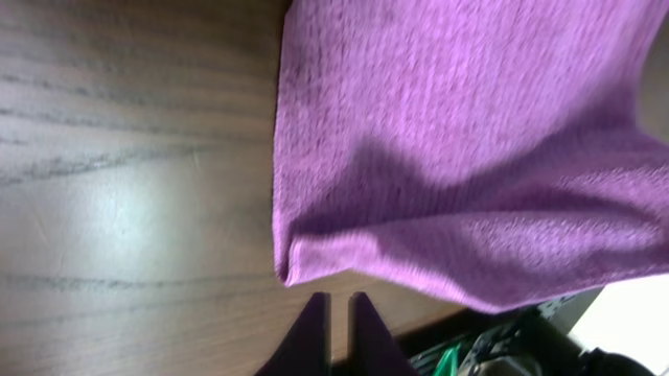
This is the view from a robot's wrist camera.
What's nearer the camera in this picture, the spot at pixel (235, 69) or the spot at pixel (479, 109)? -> The spot at pixel (235, 69).
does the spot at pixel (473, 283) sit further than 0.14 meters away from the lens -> Yep.
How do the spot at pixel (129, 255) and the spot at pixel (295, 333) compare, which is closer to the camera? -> The spot at pixel (295, 333).
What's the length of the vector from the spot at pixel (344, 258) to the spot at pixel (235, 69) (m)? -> 0.111 meters.
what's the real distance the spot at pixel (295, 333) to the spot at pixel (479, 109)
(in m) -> 0.177 meters.
